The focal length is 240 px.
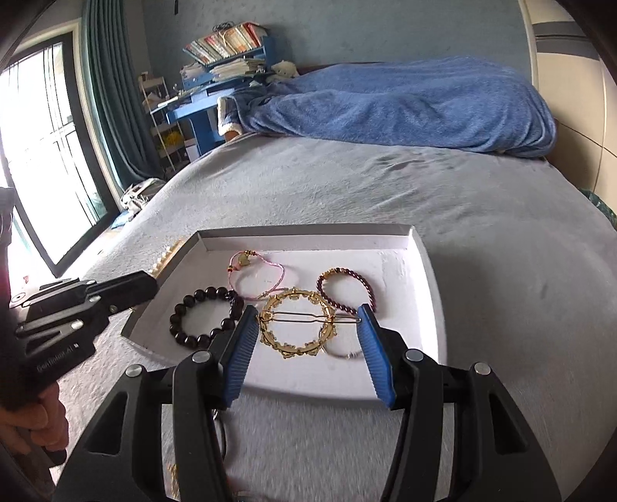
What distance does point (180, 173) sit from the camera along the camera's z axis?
0.626 m

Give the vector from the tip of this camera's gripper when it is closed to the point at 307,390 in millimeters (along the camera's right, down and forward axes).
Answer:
(1, 71, 35)

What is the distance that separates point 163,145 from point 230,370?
2.263 meters

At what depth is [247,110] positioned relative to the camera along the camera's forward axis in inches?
33.93

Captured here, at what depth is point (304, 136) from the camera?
83.9cm

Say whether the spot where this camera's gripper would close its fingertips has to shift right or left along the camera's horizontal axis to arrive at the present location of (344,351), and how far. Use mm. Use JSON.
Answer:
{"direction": "right", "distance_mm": 32}

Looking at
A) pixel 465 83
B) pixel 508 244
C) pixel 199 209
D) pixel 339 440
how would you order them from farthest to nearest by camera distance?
pixel 465 83 → pixel 199 209 → pixel 508 244 → pixel 339 440

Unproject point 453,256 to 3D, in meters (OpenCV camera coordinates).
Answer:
(0.184, 0.003, 0.255)

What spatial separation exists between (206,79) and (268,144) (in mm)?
1154

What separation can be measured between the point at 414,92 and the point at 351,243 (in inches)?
31.27

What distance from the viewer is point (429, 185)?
1.333 ft

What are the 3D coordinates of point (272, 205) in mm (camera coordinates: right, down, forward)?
(-61, -87, 424)

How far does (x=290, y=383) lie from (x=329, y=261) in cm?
14.6

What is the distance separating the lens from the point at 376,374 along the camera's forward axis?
0.252 ft

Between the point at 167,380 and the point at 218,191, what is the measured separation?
1.695 ft

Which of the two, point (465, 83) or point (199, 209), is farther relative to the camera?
point (465, 83)

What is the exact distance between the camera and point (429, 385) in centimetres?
5.6

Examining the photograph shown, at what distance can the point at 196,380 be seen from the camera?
62 mm

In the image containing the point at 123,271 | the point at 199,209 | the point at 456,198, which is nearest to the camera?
the point at 123,271

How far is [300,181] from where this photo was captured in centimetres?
48.3

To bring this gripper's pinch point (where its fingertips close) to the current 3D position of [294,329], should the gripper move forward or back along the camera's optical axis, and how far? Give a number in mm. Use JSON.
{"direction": "forward", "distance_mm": 80}

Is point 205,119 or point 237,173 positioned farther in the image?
point 205,119

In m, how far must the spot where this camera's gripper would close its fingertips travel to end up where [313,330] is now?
0.076

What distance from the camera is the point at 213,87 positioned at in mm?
1093

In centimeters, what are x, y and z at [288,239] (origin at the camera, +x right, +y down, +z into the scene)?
(-2.1, -1.7, 29.5)

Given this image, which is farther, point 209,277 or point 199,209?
point 199,209

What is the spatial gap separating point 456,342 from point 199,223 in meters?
0.437
